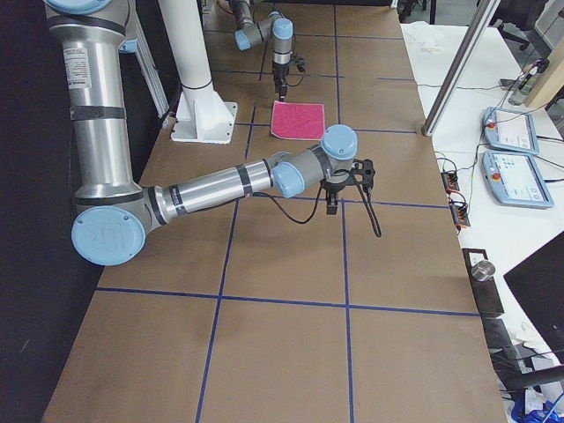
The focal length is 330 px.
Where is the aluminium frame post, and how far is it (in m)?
(482, 15), 1.024 m
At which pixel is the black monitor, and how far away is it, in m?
(536, 285), 0.896 m
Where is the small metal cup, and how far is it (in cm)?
(481, 270), 107.8 cm
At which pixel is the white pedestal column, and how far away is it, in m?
(184, 30), 1.086 m
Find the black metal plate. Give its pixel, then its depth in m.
(486, 295), 1.062 m
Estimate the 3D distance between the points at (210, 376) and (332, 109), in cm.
121.0
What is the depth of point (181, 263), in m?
1.09
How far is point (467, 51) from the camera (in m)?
1.11
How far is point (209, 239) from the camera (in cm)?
113.6
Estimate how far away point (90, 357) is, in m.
0.92
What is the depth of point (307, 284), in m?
1.05
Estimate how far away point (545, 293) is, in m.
0.86
